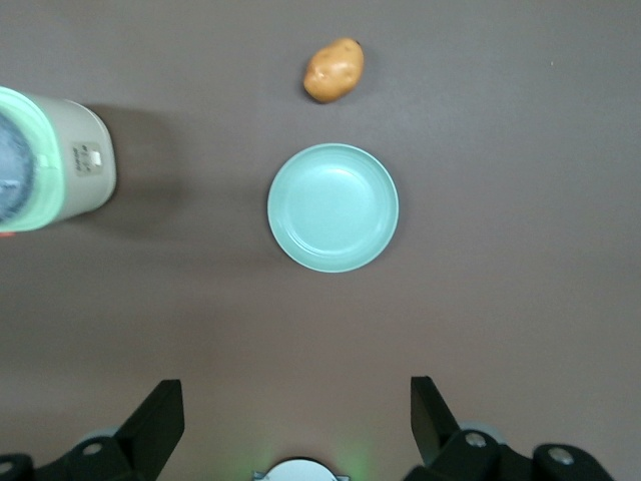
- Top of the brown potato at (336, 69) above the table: 2.1 inches.
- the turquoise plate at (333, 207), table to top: 0.8 inches.
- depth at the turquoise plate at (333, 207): 23.7 inches.
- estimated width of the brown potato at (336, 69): 3.5 inches.
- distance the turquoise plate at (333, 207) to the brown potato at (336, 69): 7.8 inches.
